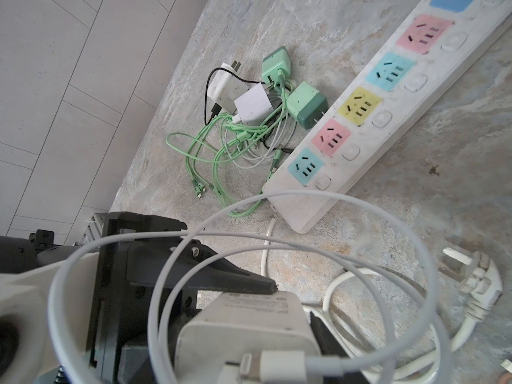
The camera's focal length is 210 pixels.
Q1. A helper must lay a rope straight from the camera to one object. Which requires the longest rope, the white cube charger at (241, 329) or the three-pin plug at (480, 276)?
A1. The three-pin plug

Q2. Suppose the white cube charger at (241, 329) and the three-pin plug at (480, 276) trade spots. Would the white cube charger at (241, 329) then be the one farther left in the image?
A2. No

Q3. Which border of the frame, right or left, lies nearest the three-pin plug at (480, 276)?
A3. Right

